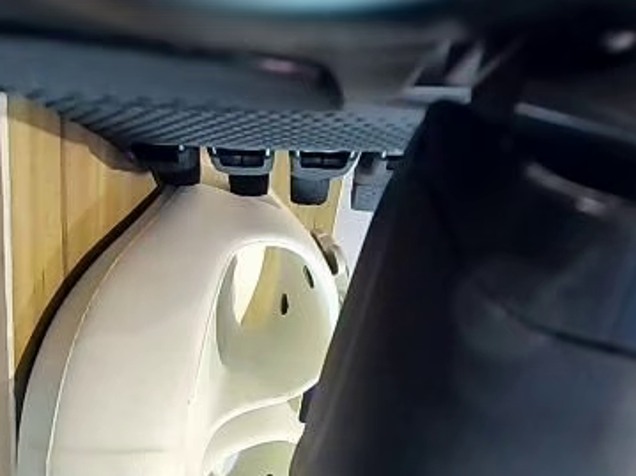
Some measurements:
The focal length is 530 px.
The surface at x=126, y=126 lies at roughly 82 mm from the camera.
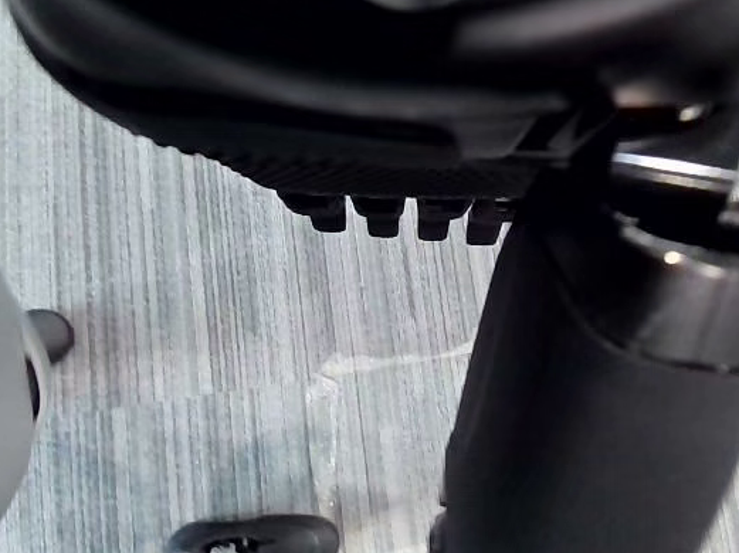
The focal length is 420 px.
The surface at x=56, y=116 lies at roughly 550 mm from the camera.
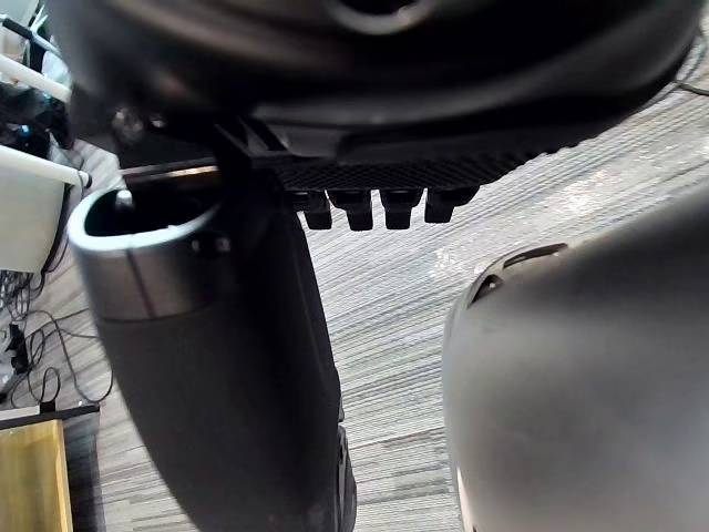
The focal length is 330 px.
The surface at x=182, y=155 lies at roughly 47 mm from the camera.
